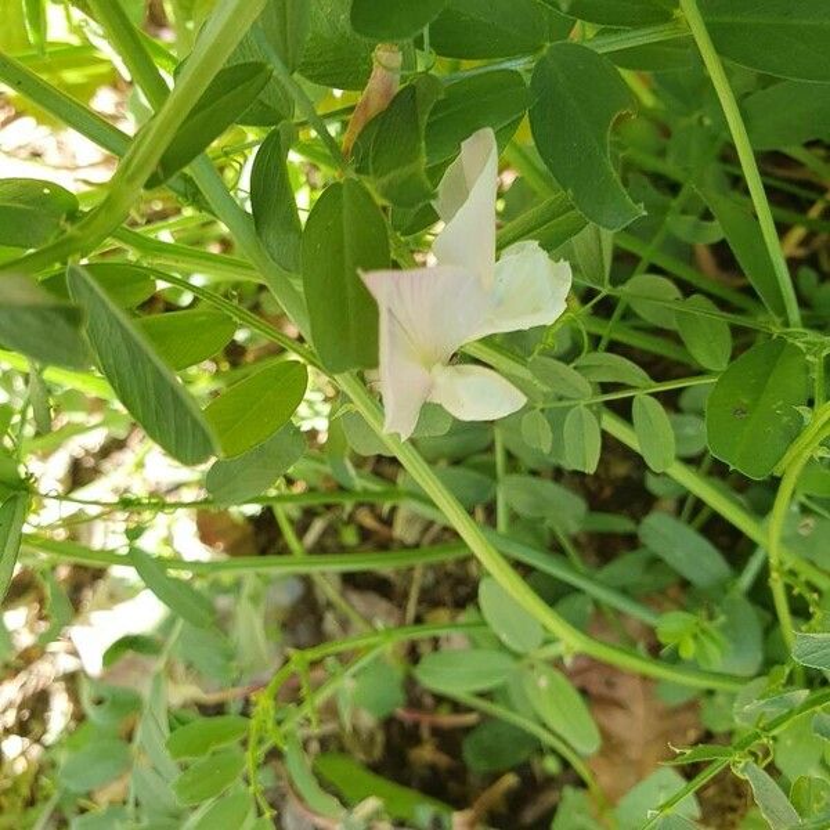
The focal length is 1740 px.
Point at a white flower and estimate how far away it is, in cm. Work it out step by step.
Pixel: (462, 302)
Endpoints: (407, 437), (493, 133)
Span in pixels = sqrt((493 - 407)**2 + (437 - 133)**2) = 316 px
Actual span ~ 2.8 cm
Depth = focal length * actual span / span in pixels = 1740 * 2.8 / 316 = 15.4 cm
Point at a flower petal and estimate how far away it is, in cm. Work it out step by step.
Pixel: (421, 332)
Endpoints: (389, 430), (441, 267)
Span in pixels = sqrt((441 - 389)**2 + (430 - 267)**2) = 171 px
Actual span ~ 1.5 cm
Depth = focal length * actual span / span in pixels = 1740 * 1.5 / 171 = 15.3 cm
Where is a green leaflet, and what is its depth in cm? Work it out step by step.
Pixel: (140, 375)
Endpoints: (68, 270), (199, 459)
Span in pixels = sqrt((199 - 68)**2 + (459 - 270)**2) = 230 px
Actual span ~ 1.9 cm
Depth = focal length * actual span / span in pixels = 1740 * 1.9 / 230 = 14.4 cm
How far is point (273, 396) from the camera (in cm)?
18.2
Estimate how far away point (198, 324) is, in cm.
18.2
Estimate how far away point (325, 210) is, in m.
0.16
